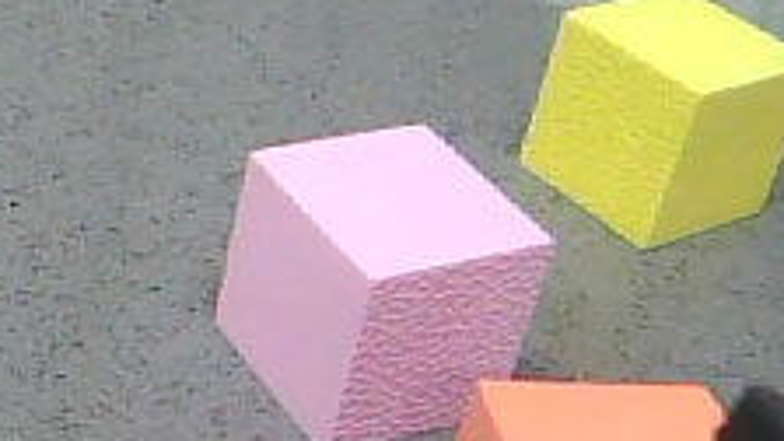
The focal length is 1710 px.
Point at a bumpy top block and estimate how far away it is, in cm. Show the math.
Pixel: (673, 103)
Edge pixels: (547, 69), (780, 164)
Size in the image = √((780 - 547)² + (164 - 69)²) = 252 px
Actual size ≈ 8.4 cm
Depth = focal length × actual size / size in the image = 1710 × 8.4 / 252 = 57.0 cm
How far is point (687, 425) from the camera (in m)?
0.39
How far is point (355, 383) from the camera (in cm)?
44.0
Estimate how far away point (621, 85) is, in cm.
55.3
